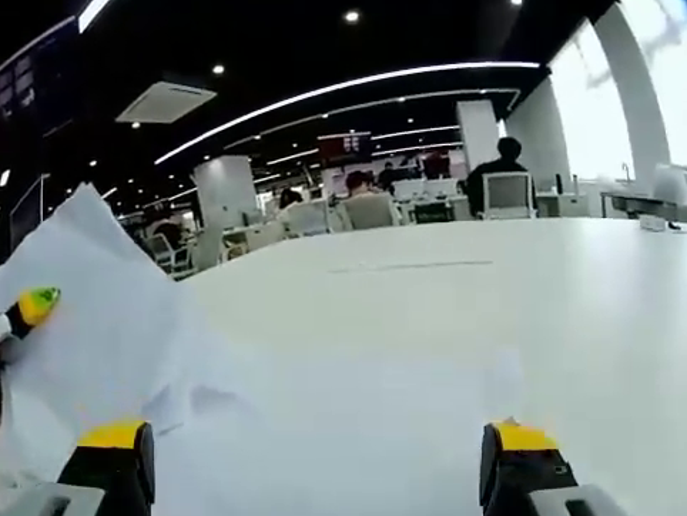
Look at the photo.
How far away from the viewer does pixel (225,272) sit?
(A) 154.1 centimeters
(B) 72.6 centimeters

B

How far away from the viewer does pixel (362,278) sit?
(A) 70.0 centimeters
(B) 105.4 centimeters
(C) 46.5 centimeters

C

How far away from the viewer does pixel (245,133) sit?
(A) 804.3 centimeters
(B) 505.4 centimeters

B

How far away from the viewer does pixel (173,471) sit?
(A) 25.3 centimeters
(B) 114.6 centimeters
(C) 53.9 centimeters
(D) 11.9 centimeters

D

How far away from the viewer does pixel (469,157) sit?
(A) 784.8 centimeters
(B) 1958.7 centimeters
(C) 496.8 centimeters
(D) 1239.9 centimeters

C

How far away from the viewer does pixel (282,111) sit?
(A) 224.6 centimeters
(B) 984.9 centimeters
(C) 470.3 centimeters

C

